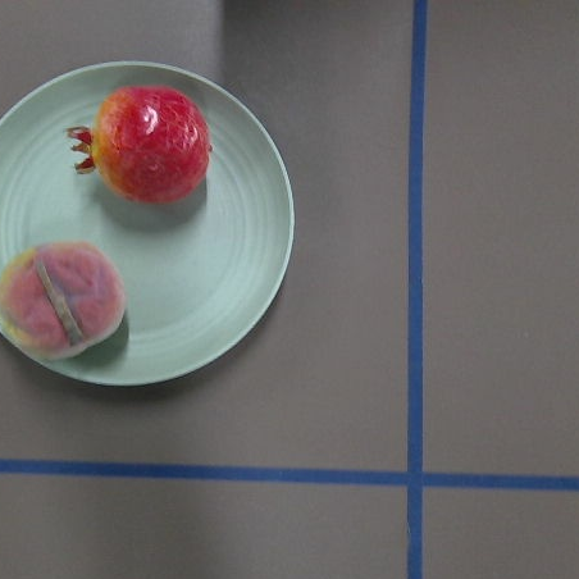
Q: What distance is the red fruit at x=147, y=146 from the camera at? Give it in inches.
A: The depth is 14.6 in.
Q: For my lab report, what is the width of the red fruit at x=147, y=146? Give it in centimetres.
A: 7.2 cm wide.
